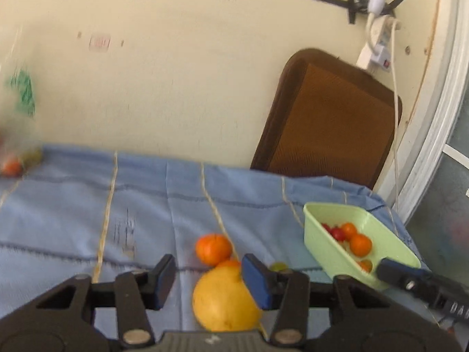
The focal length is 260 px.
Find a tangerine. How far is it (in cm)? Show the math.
Location: (213, 249)
Opposite edges: (197, 257), (229, 241)
Apparent size = √((229 - 197)² + (257 - 241)²) = 36 px
Actual size ≈ 4.0 cm
Distance = focal length × actual size / apparent size = 260 × 4.0 / 36 = 28.9 cm
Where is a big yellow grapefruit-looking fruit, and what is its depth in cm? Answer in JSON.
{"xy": [222, 304], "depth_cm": 18.7}
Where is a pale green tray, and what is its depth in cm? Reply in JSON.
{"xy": [392, 238], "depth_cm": 35.6}
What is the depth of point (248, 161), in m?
0.512
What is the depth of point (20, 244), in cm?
21.8
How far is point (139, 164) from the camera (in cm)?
43.4
